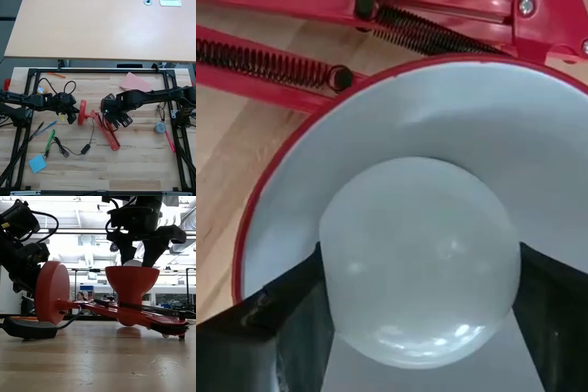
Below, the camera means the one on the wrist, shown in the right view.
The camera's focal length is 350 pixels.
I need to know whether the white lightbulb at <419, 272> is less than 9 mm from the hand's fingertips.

no

